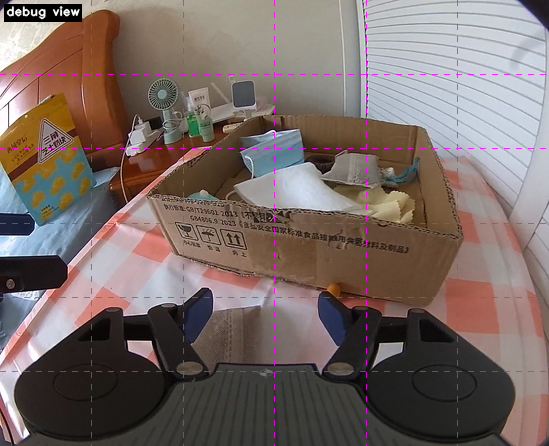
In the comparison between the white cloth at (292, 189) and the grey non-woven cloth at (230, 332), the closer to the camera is the grey non-woven cloth.
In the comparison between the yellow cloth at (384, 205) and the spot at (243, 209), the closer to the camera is the spot at (243, 209).
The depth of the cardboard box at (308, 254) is 7.0 inches.
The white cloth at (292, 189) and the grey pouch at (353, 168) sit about 2.8 inches from each other.
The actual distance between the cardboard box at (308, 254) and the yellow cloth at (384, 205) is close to 4.2 inches.
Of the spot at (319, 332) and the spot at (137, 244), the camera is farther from the spot at (137, 244).
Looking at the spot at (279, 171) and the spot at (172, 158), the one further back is the spot at (172, 158).
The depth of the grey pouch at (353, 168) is 10.1 inches.
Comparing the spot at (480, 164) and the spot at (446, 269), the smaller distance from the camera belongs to the spot at (446, 269).
